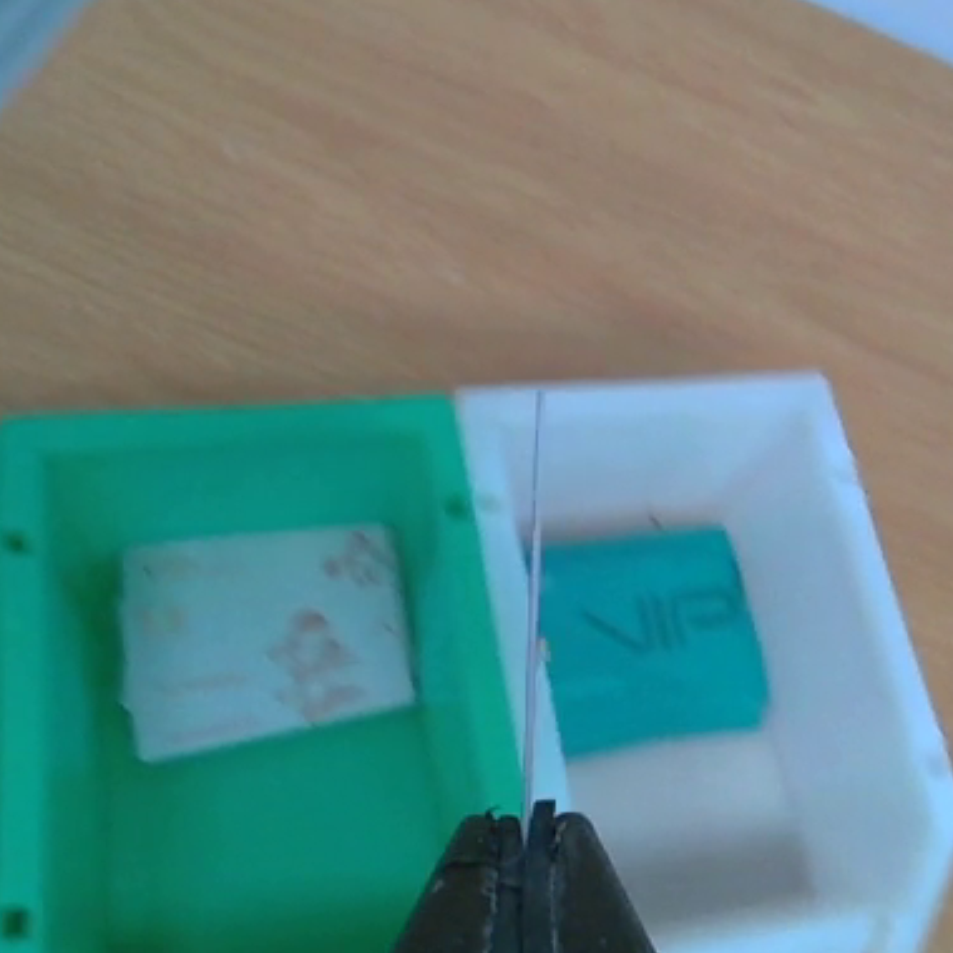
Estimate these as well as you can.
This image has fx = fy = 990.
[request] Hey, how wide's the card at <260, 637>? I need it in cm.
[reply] 8.7 centimeters
